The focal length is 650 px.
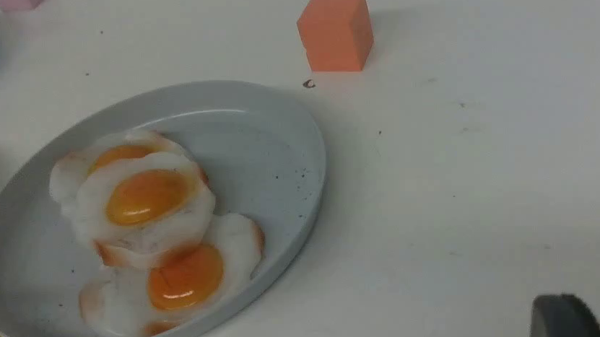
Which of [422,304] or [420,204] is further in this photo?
[420,204]

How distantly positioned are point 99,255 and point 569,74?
0.265 m

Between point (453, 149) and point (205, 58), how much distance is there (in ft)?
0.676

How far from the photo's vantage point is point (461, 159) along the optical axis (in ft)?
1.083

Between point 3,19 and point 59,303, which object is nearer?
point 59,303

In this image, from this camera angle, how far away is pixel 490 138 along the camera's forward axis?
0.335 m

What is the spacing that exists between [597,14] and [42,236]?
344 millimetres

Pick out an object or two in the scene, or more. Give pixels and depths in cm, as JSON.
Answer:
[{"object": "egg plate", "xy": [266, 152], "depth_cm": 37.1}]

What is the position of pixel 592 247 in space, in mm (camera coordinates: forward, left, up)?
(271, -125, -34)

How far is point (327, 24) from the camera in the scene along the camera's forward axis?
15.52 inches

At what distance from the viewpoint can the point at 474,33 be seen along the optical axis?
0.406 metres

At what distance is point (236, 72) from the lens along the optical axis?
0.445 m

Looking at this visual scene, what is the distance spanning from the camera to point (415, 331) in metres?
0.266

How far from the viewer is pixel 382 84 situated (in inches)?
15.54

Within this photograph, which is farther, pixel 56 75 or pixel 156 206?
pixel 56 75

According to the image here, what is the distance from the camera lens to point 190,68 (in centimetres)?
46.4

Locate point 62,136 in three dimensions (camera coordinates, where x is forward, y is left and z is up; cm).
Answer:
(40.5, 13.9, 1.9)

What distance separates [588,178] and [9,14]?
1.683 ft
